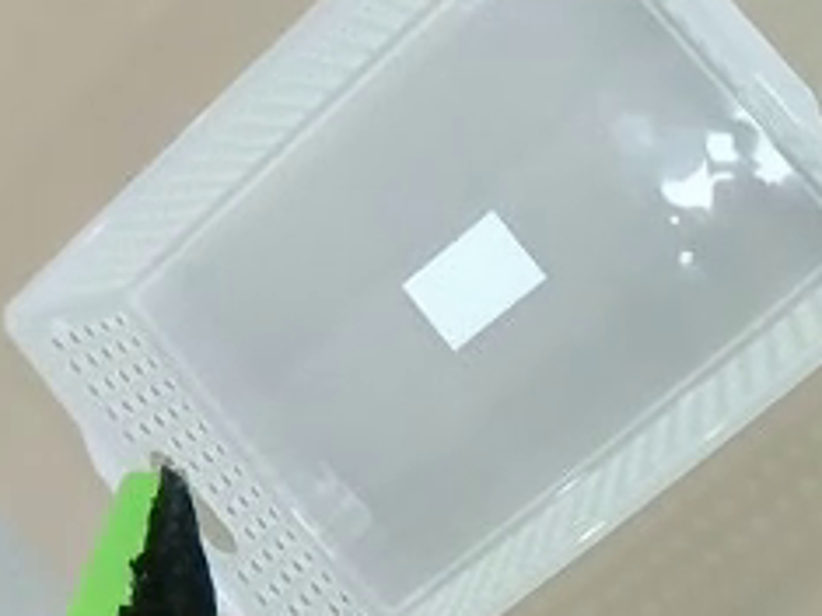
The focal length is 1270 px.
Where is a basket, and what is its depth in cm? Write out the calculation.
Position in the image: (267, 89)
Edges: (256, 59), (650, 500)
Span in pixels = sqrt((650 - 256)^2 + (500 - 59)^2) = 591 px
True span ≈ 21.5 cm
Depth = focal length * true span / span in pixels = 1270 * 21.5 / 591 = 46.2 cm
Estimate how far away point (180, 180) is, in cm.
48.5
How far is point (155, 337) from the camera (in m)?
0.545
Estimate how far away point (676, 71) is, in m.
0.502
